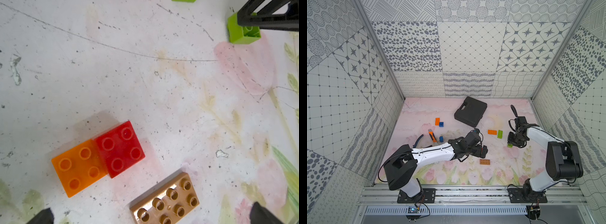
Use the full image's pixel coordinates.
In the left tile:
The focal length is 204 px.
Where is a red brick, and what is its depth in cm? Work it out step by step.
Position in the image: (119, 149)
Endpoints: (111, 130), (128, 168)
Size in the image = √((128 - 111)² + (168 - 130)²) = 42 px
Physical size ≈ 3.2 cm
Distance from the camera = focal length · physical size / size in the image = 204 · 3.2 / 42 = 15.5 cm
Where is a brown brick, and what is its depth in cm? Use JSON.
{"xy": [168, 201], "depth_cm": 19.2}
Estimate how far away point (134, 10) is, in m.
0.213
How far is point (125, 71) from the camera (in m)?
0.200
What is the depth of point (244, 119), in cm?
25.7
